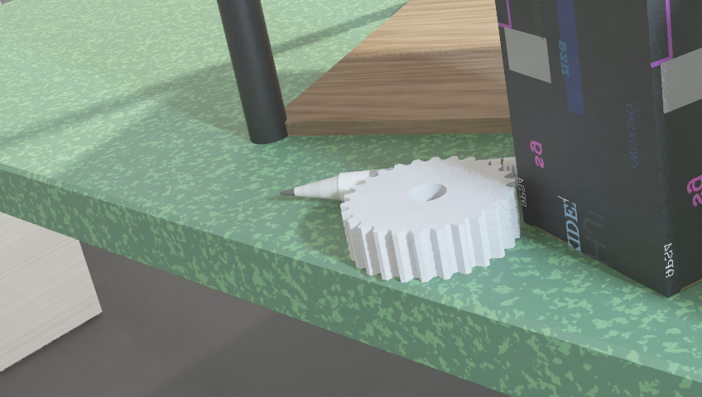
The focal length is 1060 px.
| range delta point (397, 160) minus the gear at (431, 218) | 91 millimeters. |
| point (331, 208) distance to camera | 388 millimeters. |
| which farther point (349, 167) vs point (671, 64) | Point (349, 167). |
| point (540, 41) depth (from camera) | 304 millimeters. |
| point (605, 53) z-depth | 279 millimeters. |
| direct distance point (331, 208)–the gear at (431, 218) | 70 millimeters. |
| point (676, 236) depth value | 286 millimeters. |
